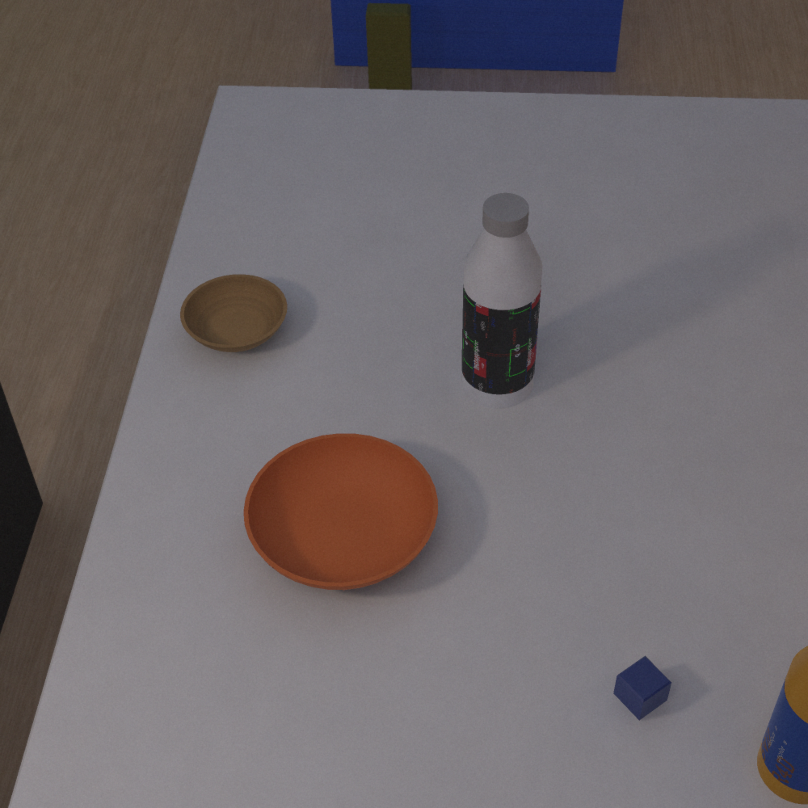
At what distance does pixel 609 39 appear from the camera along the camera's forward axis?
238.6 centimetres

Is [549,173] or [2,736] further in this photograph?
[2,736]

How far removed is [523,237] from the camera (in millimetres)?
863

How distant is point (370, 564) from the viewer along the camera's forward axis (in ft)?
2.82

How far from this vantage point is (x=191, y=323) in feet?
3.29

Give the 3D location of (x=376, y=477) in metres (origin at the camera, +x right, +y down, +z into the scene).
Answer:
(-0.019, 0.050, 0.900)

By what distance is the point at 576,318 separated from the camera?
1.02 meters

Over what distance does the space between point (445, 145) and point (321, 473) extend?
0.40m

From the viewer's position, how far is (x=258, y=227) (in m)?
1.10

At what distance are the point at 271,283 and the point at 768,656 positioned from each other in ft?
1.51

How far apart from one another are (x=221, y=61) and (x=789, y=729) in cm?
204.1

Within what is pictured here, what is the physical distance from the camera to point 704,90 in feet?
7.86

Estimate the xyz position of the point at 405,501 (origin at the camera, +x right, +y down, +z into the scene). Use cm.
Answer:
(0.1, 6.6, 88.6)

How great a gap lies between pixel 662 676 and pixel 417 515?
0.637 feet

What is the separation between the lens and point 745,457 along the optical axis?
920mm

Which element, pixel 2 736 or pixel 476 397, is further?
pixel 2 736
